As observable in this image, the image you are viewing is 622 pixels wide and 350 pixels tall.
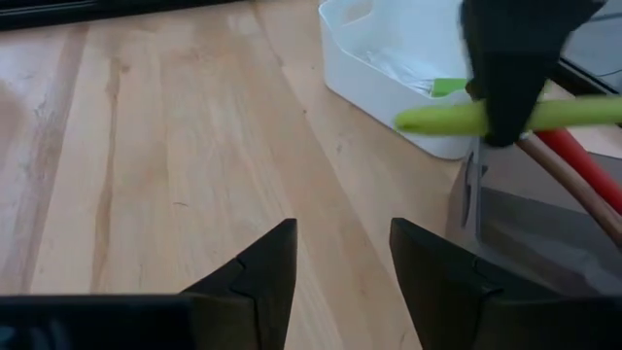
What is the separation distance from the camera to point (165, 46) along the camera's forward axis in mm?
413

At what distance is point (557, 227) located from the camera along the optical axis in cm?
24.4

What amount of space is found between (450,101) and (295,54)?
0.228 metres

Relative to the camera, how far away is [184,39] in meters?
0.425

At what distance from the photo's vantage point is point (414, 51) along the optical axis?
38.4cm

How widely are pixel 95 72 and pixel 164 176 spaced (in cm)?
20.7

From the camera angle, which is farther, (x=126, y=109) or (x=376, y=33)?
(x=376, y=33)

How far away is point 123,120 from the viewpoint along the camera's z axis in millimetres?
319

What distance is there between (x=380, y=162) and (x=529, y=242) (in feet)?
0.426

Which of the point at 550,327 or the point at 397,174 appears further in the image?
the point at 397,174

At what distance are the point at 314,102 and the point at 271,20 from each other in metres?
0.204

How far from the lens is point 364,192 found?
0.265 meters

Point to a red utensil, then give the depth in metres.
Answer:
[583,159], 0.193 metres

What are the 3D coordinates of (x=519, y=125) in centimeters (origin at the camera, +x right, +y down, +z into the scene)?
(8.9, -2.2, 13.4)

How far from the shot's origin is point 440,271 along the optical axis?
0.072 metres

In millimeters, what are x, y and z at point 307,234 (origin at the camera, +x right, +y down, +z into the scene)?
(-4, 43, 238)

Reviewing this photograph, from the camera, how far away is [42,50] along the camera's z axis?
40.4 cm

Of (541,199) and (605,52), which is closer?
(541,199)
